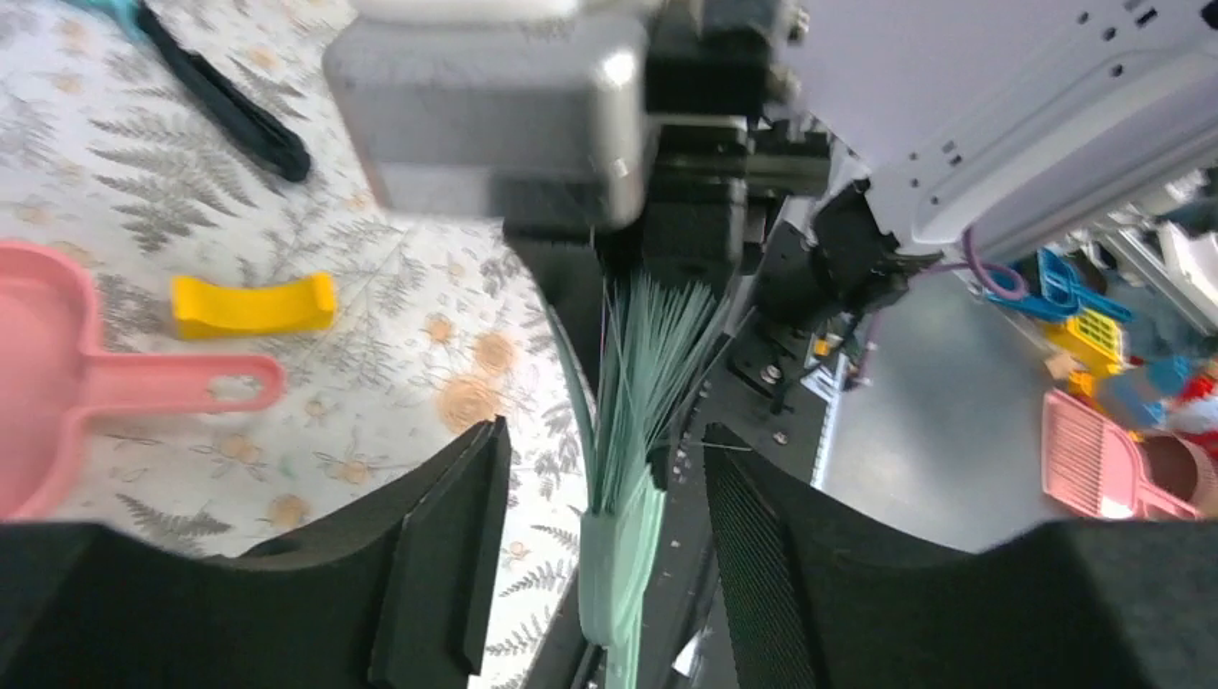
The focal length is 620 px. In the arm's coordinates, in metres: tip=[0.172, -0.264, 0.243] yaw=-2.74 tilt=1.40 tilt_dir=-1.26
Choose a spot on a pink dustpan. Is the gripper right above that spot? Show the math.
Pink dustpan: pixel (69, 381)
Where the gripper would land: (584, 441)
Gap right in the image ~ -0.169 m
Gap up in the image ~ 0.072 m
Image right, in the arm's axes = (cos(yaw), sin(yaw)) = (cos(-2.74), sin(-2.74)) = (-0.920, -0.391)
Image up, in the arm's axes = (-sin(yaw), cos(yaw)) = (0.391, -0.920)
Move = gap right * image right + gap up * image up = -0.169 * (-0.920, -0.391) + 0.072 * (0.391, -0.920) = (0.184, 0.000) m
New position = tip + move = (0.172, -0.264) + (0.184, 0.000) = (0.356, -0.264) m
Distance to move = sqrt(0.184**2 + 0.000**2) = 0.184 m
Lined up (within 0.02 m)? 0.184 >= 0.02, so no
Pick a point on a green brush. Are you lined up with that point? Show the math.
Green brush: pixel (657, 340)
Where the gripper would land: (584, 441)
Gap right in the image ~ 0.010 m
Gap up in the image ~ 0.021 m
Image right, in the arm's axes = (cos(yaw), sin(yaw)) = (cos(-2.74), sin(-2.74)) = (-0.920, -0.391)
Image up, in the arm's axes = (-sin(yaw), cos(yaw)) = (0.391, -0.920)
Move = gap right * image right + gap up * image up = 0.010 * (-0.920, -0.391) + 0.021 * (0.391, -0.920) = (-0.001, -0.023) m
New position = tip + move = (0.172, -0.264) + (-0.001, -0.023) = (0.171, -0.287) m
Distance to move = sqrt((-0.001)**2 + (-0.023)**2) = 0.023 m
Lined up (within 0.02 m)? 0.023 >= 0.02, so no
